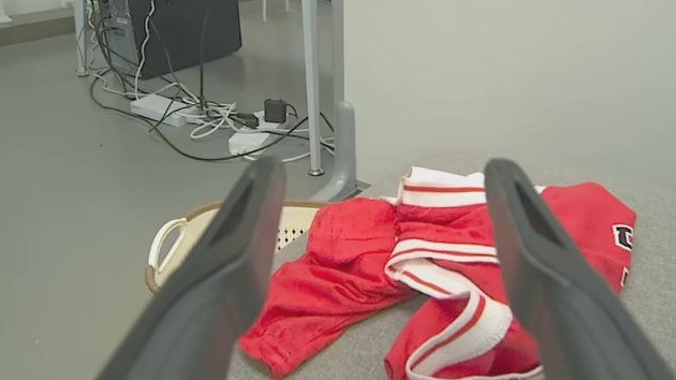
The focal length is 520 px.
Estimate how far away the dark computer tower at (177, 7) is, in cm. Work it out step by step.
Actual size ≈ 50.5 cm
Edge pixels: (97, 14), (237, 3)
Size in the image = √((237 − 97)² + (14 − 3)²) = 140 px
Distance = focal length × actual size ÷ size in the image = 520 × 50.5 ÷ 140 = 187.6 cm
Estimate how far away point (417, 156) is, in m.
0.964
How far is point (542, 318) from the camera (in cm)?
7.5
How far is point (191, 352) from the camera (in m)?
0.067
